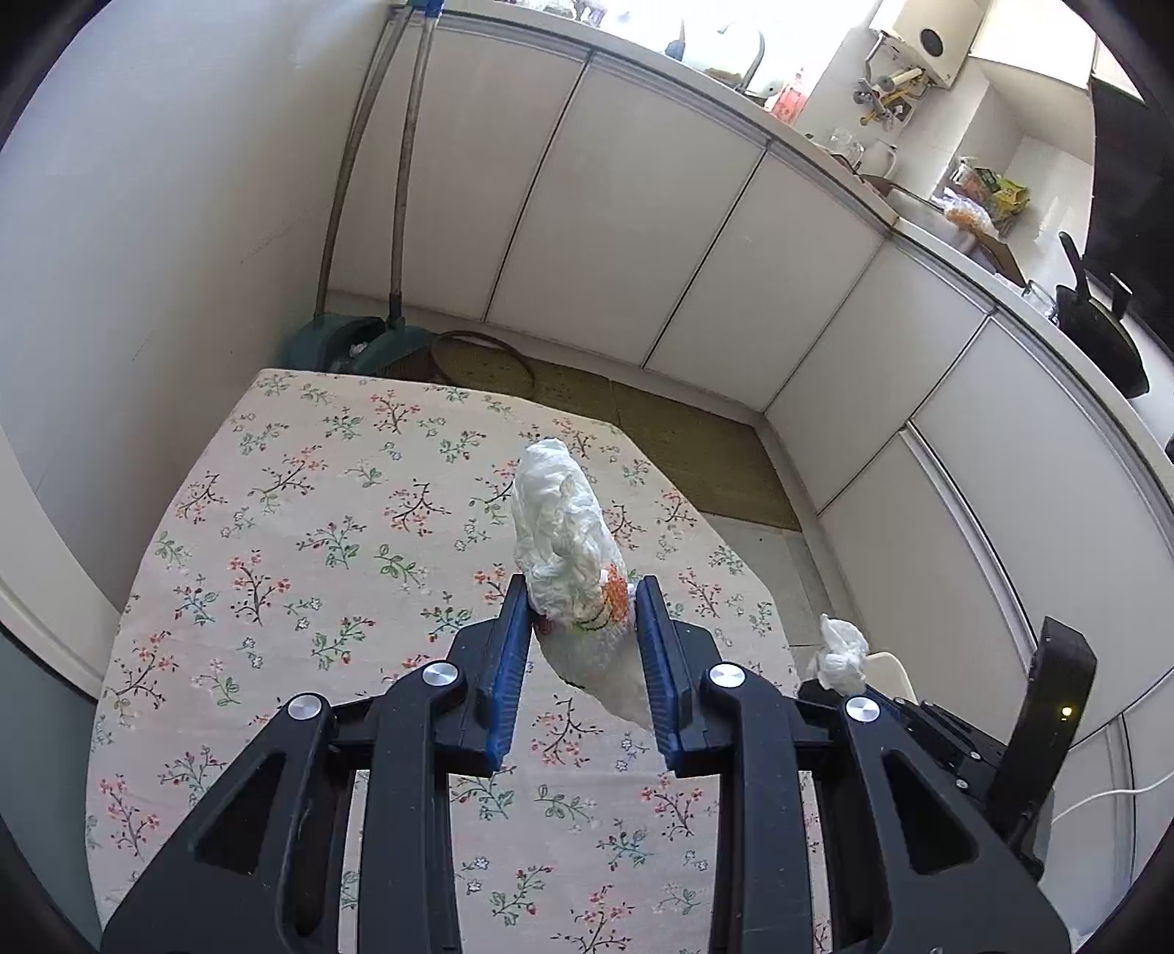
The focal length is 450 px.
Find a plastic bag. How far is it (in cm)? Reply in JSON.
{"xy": [569, 558], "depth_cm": 11.6}
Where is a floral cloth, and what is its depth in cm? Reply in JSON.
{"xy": [340, 528], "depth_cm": 31.9}
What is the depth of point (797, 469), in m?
1.057
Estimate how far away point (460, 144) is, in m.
0.653
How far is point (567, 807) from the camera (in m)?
0.249
